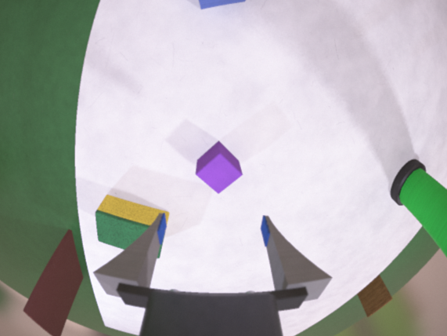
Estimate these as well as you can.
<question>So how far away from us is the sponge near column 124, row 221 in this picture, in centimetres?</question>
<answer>22.8</answer>
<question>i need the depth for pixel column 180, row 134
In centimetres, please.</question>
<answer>22.2</answer>
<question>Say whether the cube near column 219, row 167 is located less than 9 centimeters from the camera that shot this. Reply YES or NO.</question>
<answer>NO.</answer>
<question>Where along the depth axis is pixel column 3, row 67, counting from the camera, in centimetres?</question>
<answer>60.6</answer>
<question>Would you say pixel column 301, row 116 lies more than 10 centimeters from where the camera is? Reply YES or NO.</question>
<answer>YES.</answer>
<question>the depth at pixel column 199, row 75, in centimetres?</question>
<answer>19.3</answer>
